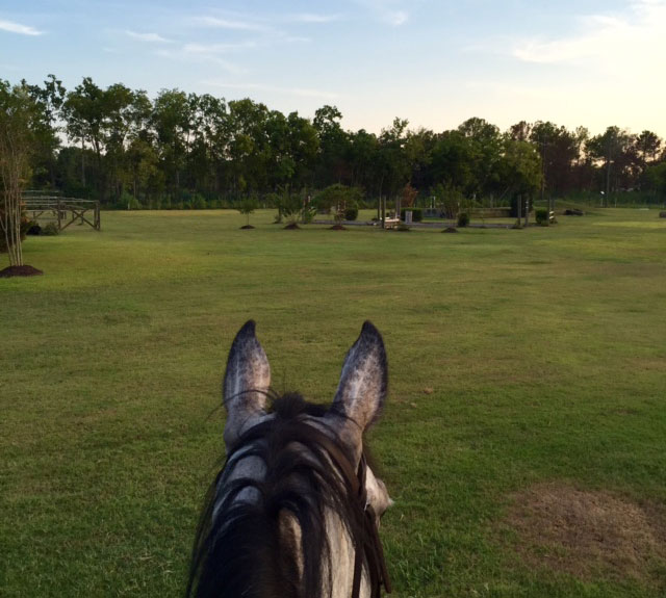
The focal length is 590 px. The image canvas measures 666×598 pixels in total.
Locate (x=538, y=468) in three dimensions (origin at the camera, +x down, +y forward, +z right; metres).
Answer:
(1.18, 4.10, 1.43)

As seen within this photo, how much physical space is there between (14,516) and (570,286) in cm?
1081

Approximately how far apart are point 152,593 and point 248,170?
73256 mm

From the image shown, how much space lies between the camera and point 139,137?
224 ft

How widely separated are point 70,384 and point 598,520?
4.78 metres

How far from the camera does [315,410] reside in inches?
55.2

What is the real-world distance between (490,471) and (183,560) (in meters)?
2.10

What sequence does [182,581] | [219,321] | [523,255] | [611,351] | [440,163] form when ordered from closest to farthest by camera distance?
[182,581]
[611,351]
[219,321]
[523,255]
[440,163]

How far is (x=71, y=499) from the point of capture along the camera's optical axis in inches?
144

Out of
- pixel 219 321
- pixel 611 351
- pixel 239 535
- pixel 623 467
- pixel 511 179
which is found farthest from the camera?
pixel 511 179

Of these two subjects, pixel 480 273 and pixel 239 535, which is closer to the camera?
pixel 239 535

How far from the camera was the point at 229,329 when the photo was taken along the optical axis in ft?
26.5

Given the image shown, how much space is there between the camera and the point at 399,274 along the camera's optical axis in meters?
13.8

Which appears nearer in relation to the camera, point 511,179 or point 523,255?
point 523,255

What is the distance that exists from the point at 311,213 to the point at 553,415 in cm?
2811

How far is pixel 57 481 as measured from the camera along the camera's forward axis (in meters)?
3.87

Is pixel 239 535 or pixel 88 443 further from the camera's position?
pixel 88 443

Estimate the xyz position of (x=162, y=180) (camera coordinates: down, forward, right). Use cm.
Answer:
(-1334, 6625, -1914)

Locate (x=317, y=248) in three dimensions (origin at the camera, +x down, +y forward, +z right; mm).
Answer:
(-1735, 20047, -514)

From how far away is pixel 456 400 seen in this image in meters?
5.40

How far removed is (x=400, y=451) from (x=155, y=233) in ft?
79.8

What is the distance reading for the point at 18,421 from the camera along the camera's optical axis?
4848mm

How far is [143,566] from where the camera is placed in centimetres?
303
